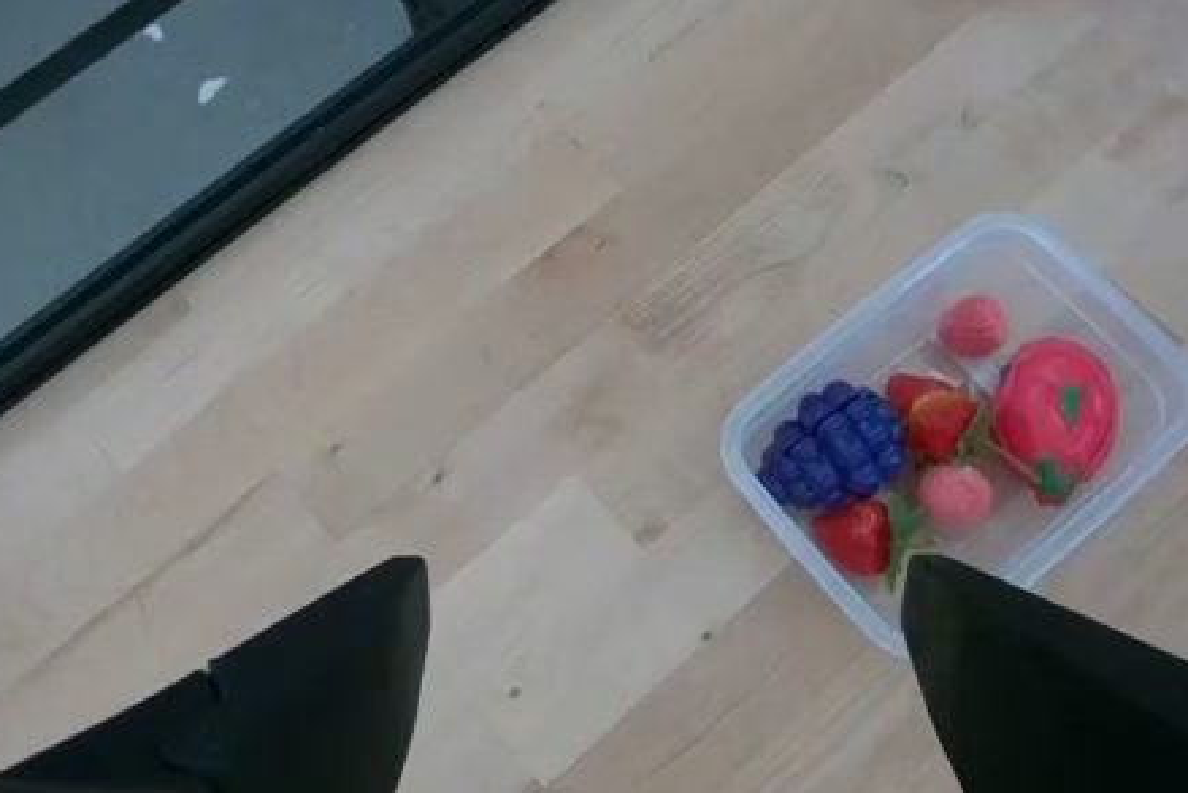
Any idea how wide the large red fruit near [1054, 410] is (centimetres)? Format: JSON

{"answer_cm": 5.1}

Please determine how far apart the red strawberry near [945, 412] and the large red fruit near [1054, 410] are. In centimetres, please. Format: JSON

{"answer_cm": 4.1}

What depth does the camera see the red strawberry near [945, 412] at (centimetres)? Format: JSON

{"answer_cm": 35.2}

